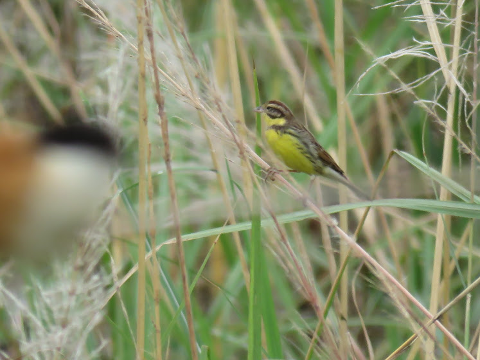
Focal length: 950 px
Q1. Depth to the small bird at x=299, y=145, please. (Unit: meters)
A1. The depth is 0.935 meters.

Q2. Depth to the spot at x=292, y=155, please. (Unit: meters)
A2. The depth is 0.925 meters.

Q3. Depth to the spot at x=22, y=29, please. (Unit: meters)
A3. The depth is 1.157 meters.

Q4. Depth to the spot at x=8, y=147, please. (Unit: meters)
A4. The depth is 0.479 meters.

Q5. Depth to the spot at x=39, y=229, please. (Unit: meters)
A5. The depth is 0.484 meters.

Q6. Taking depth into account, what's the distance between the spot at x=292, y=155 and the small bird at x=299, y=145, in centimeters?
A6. Straight line: 1.5 centimeters.

